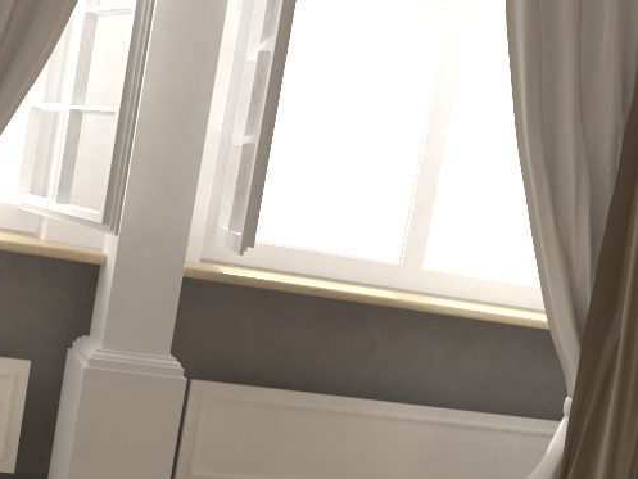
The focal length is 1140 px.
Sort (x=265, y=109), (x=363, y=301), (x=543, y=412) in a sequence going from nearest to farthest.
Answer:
1. (x=265, y=109)
2. (x=363, y=301)
3. (x=543, y=412)

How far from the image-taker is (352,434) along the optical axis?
12.4 ft

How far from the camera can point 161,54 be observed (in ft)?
10.4

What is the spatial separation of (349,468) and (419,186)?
3.30 feet

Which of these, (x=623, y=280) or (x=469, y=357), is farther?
(x=469, y=357)

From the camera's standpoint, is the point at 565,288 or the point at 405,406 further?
the point at 405,406

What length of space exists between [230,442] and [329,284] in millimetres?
605

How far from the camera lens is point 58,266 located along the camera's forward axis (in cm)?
348

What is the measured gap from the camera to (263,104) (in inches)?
122

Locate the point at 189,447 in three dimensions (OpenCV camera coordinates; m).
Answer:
(-0.41, 0.66, 3.57)

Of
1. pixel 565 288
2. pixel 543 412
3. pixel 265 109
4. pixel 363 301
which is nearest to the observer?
pixel 265 109

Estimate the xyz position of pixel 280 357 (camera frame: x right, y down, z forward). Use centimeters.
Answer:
(-13, 39, 377)

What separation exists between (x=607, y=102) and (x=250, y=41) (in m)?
1.14

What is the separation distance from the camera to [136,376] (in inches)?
125

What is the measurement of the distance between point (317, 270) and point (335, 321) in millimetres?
198

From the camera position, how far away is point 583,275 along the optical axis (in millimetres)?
3304

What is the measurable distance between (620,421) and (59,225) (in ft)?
5.74

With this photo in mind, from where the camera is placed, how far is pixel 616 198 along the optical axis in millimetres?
3244

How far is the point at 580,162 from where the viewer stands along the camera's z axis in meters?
3.25

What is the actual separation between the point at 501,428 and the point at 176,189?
1.51m

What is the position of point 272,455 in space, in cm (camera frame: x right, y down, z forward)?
(-15, 70, 368)

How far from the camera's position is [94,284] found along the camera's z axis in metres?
3.53
